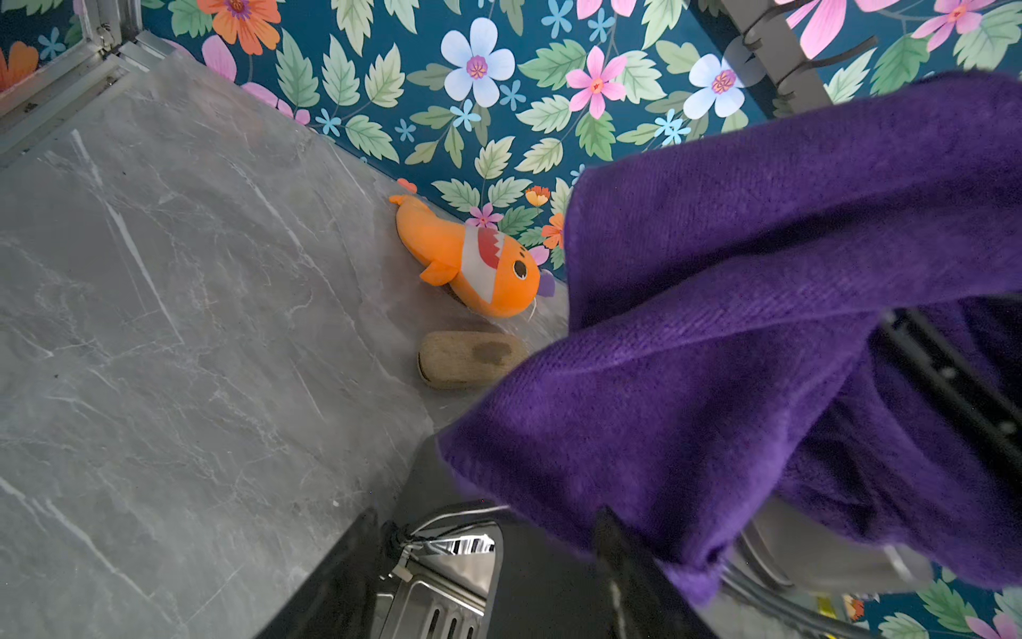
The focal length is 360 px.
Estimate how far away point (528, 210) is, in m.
0.59
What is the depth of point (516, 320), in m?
0.56
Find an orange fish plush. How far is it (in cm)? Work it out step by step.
Pixel: (474, 258)
Opposite edges: (397, 222), (535, 296)
Apparent size = √((535 − 397)² + (296 − 222)²) = 157 px
Actual size ≈ 19.8 cm
Distance = focal length × actual size ÷ apparent size = 360 × 19.8 ÷ 157 = 45.4 cm
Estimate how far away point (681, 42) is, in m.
0.41
